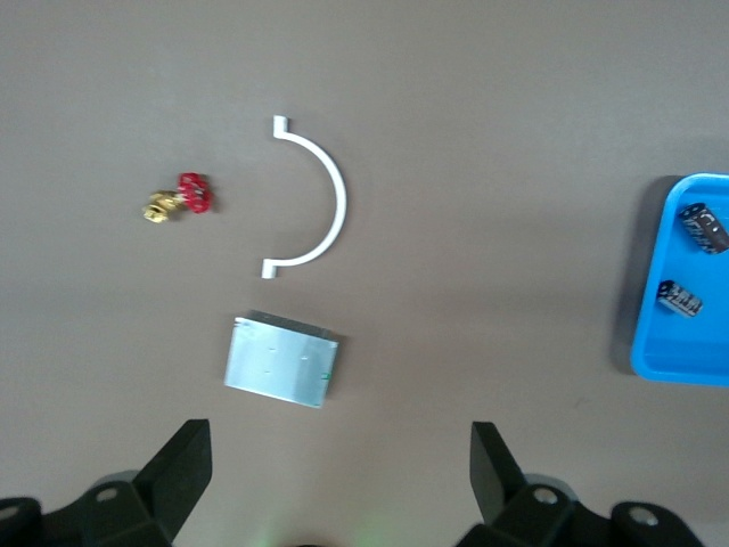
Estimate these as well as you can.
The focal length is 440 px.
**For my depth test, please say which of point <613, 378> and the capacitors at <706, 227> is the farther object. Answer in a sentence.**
Between point <613, 378> and the capacitors at <706, 227>, the more distant from the lens is point <613, 378>.

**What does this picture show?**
A few loose hardware parts and a blue tray sit on a plain grey surface, with black gripper parts along the bottom edge.

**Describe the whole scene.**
On a grey surface there is a small brass fitting with a red knob, a curved white handle-like piece and a pale metallic block. A blue tray at the right edge holds two dark cylindrical parts with light markings. Two black gripper parts reach in from the bottom corners.

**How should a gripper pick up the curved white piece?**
Pinch across the middle of its thin arc.

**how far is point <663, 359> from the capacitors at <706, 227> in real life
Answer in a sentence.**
The vector from the capacitors at <706, 227> to point <663, 359> has a length of 181 millimetres.

